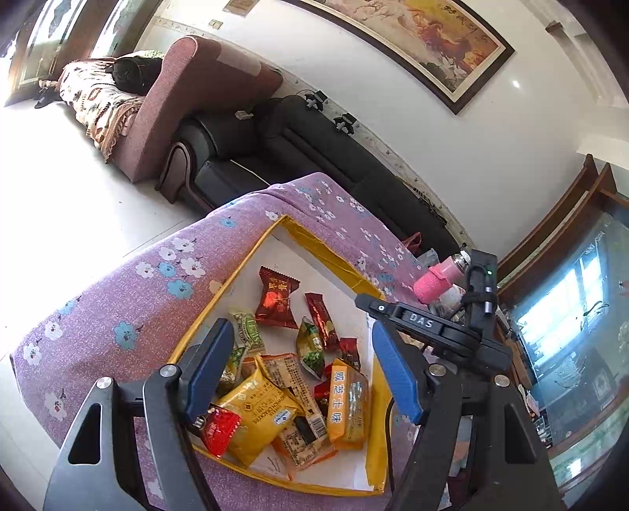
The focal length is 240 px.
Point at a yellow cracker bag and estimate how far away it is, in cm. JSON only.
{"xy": [256, 417], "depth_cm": 14.7}
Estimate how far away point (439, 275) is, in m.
0.580
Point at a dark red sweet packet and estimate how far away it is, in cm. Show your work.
Position in the image: (277, 299)
Edges: (275, 327), (281, 273)
Apparent span = sqrt((281 - 275)**2 + (327 - 273)**2) = 54 px
Real span ~ 6.2 cm
Distance from the camera = focal length * real span / apparent span = 240 * 6.2 / 54 = 27.6 cm
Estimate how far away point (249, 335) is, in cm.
21.6
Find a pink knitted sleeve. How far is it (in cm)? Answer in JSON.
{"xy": [434, 281], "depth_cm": 59.3}
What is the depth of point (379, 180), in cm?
154.2
